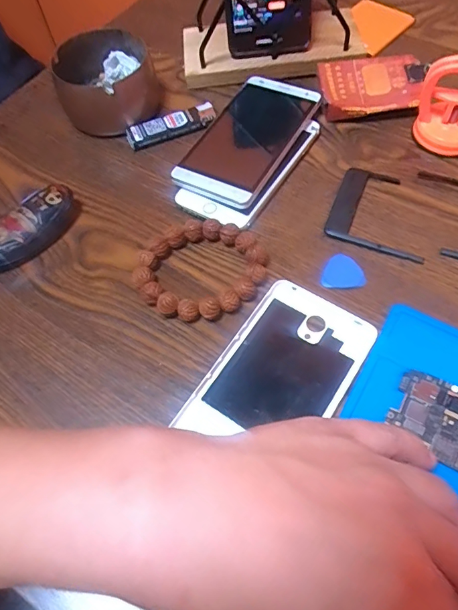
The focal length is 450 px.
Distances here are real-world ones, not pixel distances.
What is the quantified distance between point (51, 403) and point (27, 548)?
137 millimetres

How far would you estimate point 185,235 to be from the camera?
1.082ft

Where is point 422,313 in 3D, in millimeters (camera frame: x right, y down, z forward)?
(129, 6, 298)

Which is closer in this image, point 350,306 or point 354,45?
point 350,306

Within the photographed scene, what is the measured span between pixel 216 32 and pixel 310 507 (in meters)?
0.400

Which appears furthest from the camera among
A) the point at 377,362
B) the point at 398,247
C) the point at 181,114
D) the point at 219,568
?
the point at 181,114

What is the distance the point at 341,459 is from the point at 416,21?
478mm

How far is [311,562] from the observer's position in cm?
15.4

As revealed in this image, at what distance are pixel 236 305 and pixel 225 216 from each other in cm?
7.8

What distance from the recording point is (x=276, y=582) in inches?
5.97

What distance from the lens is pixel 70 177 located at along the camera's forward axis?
1.238 ft

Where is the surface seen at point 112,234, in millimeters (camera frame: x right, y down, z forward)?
(-91, -55, 349)

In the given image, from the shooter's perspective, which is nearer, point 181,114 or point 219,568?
point 219,568

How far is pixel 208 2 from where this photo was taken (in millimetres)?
427

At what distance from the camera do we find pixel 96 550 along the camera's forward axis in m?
0.151

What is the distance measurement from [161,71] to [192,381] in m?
0.330

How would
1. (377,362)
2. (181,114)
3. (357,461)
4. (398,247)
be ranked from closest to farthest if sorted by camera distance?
(357,461) → (377,362) → (398,247) → (181,114)

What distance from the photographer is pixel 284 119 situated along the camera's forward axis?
475 millimetres

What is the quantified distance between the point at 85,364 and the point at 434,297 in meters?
0.239

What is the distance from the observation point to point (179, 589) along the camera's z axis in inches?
5.85

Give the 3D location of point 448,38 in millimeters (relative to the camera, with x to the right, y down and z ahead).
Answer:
(224, -272, 455)

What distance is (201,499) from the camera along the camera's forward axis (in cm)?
15.7
